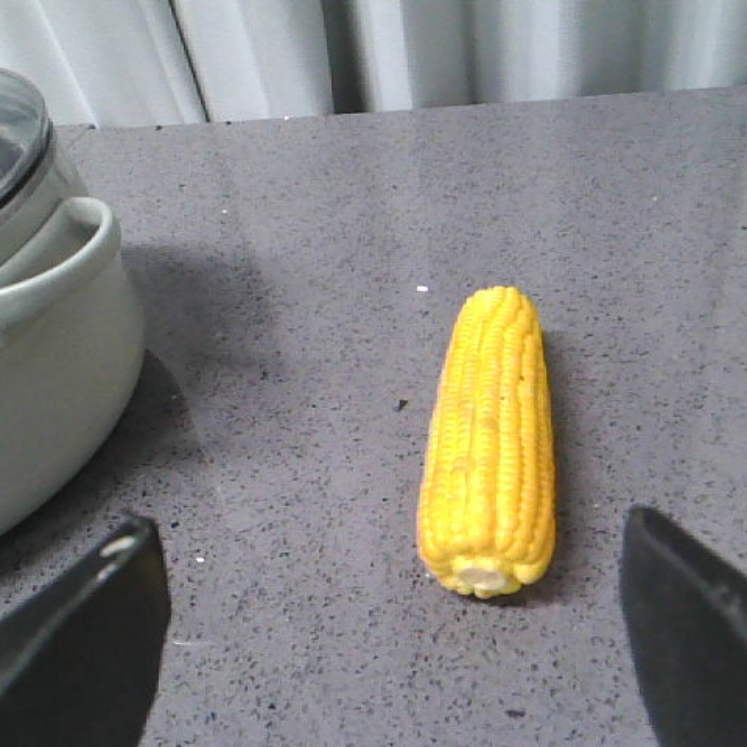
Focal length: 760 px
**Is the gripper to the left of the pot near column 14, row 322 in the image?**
no

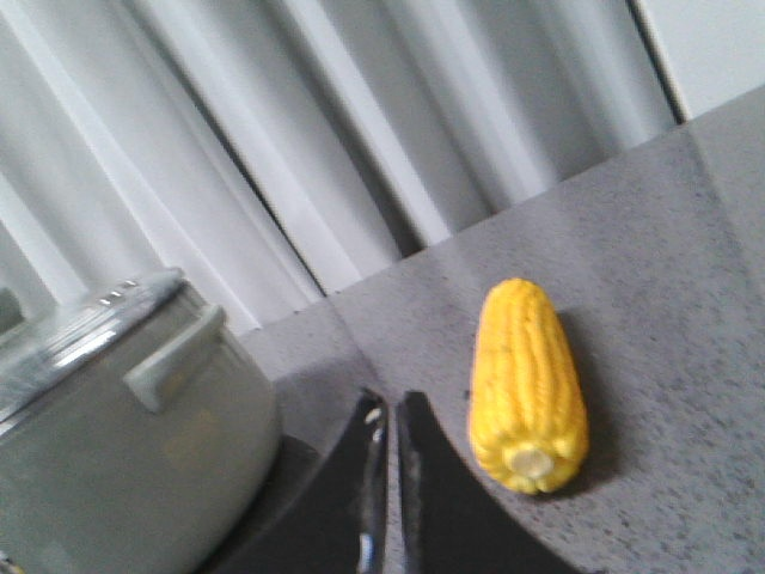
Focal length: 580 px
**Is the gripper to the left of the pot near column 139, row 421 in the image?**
no

